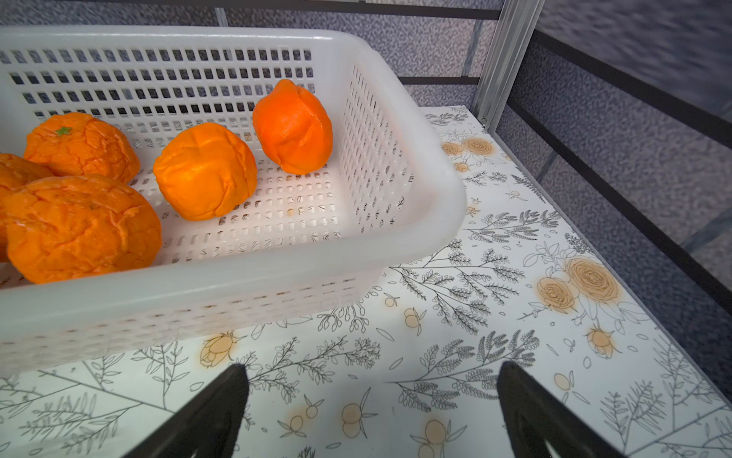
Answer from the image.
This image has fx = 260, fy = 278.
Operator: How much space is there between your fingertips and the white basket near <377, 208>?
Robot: 4.0 in
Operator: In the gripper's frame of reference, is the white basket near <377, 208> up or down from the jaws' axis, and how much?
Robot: 0.9 in up
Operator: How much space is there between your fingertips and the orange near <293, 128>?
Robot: 7.8 in
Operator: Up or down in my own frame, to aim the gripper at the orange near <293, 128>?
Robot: up
